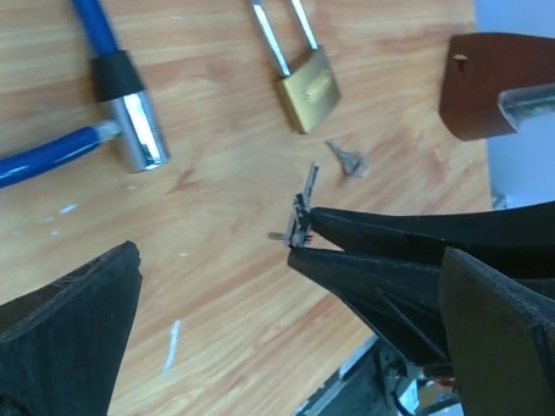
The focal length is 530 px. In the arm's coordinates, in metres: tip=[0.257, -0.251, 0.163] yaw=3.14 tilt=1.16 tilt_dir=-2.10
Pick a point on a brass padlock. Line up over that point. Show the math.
Brass padlock: at (306, 87)
Spot straight below the gripper: (38, 234)
Offset right in the image ~ 0.183 m
Offset up in the image ~ 0.102 m
Image right, in the arm's axes = (cos(yaw), sin(yaw)) = (cos(3.14), sin(3.14)) = (-1.000, 0.002)
Image up, in the arm's axes = (-sin(yaw), cos(yaw)) = (-0.002, -1.000)
Move = offset right * image right + offset up * image up = 0.183 * (-1.000, 0.002) + 0.102 * (-0.002, -1.000) = (-0.183, -0.102) m
Goal = tip + move = (0.257, -0.251) + (-0.183, -0.102) = (0.074, -0.353) m
Distance to move = sqrt((-0.183)**2 + (-0.102)**2) = 0.210 m
Lined up before moving (within 0.02 m)? 0.210 >= 0.02, so no
